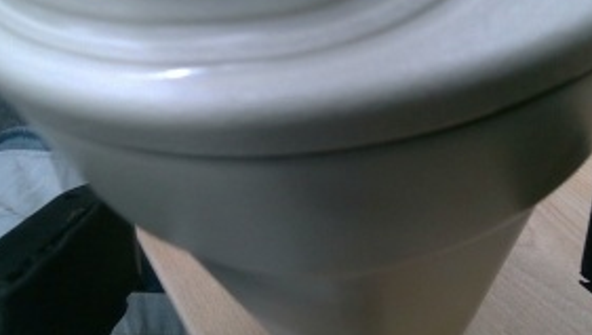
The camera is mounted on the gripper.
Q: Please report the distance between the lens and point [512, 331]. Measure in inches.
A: 5.9
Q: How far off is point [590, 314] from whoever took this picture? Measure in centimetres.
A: 14.7
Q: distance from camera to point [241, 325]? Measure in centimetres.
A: 16.6
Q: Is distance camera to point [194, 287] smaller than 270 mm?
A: Yes
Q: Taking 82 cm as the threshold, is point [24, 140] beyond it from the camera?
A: No
